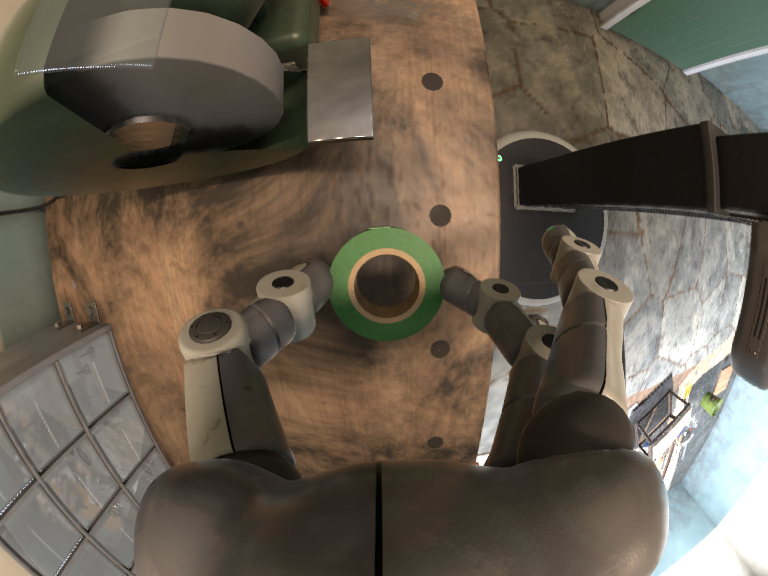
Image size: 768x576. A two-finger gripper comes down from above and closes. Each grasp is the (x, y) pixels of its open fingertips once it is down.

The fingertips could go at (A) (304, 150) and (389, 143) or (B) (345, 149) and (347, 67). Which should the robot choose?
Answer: A

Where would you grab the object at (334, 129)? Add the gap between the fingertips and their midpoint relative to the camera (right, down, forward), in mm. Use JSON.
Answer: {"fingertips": [[300, 110], [393, 104]], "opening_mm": 55, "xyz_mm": [-22, -107, 149]}

